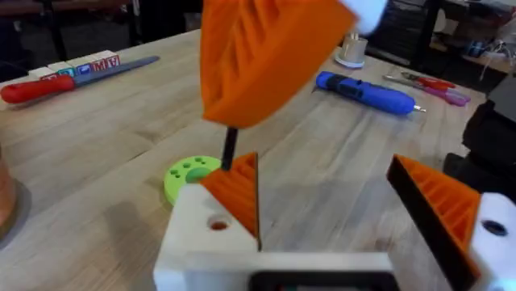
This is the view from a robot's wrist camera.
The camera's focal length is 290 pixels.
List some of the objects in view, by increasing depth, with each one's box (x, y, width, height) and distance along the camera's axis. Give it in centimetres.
- white spool: [470, 193, 46, 98], 8.9 cm
- green plastic disc: [164, 156, 57, 49], 37.6 cm
- blue electric screwdriver: [316, 71, 110, 45], 59.5 cm
- pink handled scissors: [384, 75, 87, 32], 70.1 cm
- wooden cylindrical container: [335, 36, 33, 32], 76.6 cm

